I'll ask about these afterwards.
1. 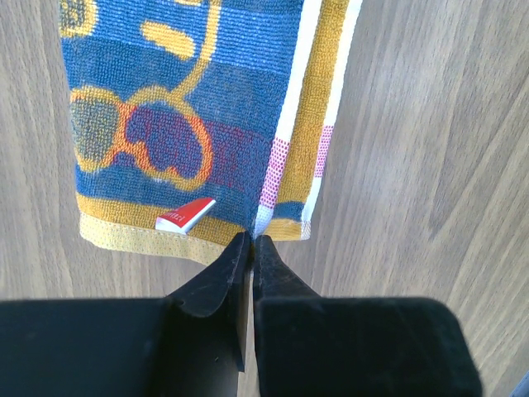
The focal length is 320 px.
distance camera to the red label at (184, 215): 0.154 metres
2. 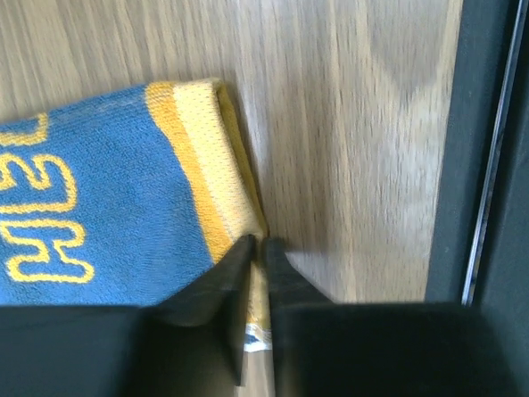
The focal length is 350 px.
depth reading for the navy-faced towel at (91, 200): 0.149 metres
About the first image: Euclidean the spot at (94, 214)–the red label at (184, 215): 0.047 metres
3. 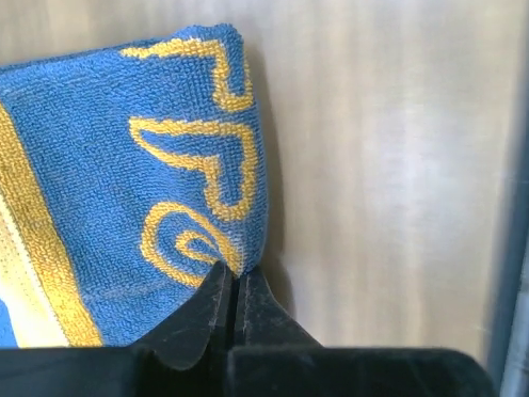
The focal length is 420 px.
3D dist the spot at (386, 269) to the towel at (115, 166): 0.108 metres
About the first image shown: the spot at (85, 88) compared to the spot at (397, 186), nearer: The spot at (85, 88)
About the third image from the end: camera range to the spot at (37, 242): 0.214 metres
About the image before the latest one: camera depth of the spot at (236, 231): 0.144 metres
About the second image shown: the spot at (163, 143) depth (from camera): 0.135 metres
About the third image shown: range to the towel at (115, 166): 0.144 metres
